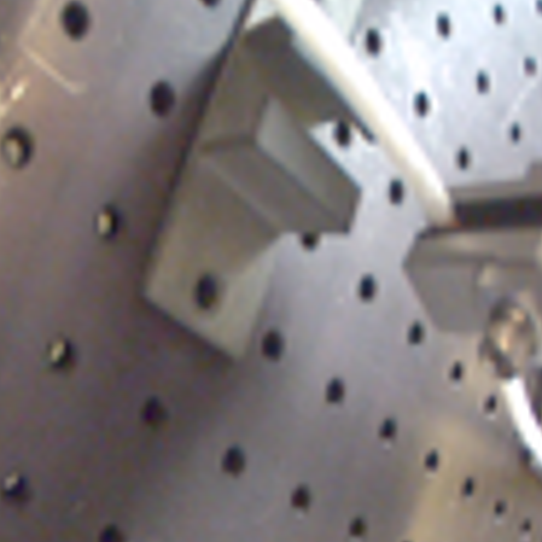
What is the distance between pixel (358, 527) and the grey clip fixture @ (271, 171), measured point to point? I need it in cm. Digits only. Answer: 9.8
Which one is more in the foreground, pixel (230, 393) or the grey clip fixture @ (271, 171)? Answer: grey clip fixture @ (271, 171)
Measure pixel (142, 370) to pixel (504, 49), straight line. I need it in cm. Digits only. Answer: 15.9
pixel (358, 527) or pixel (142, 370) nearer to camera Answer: pixel (142, 370)
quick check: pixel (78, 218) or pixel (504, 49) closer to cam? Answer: pixel (78, 218)
